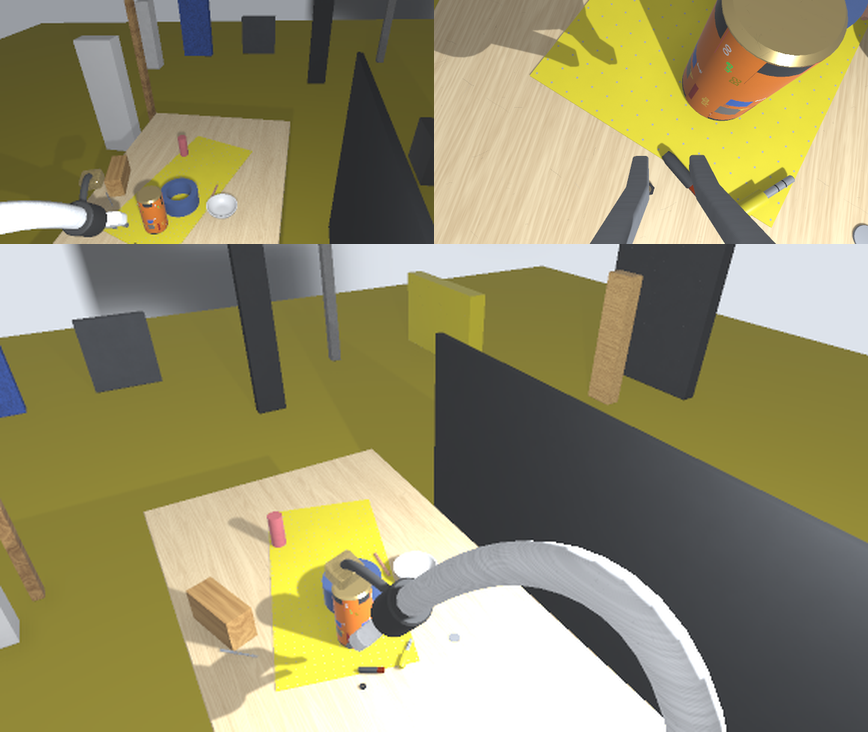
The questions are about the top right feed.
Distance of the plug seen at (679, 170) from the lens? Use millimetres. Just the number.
236
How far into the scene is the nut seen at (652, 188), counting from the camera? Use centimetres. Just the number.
23.8
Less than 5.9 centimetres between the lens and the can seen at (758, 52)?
no
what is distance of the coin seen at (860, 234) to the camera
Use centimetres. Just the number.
24.6
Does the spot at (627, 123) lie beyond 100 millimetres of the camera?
yes
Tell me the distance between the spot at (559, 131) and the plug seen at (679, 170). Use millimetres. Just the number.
104
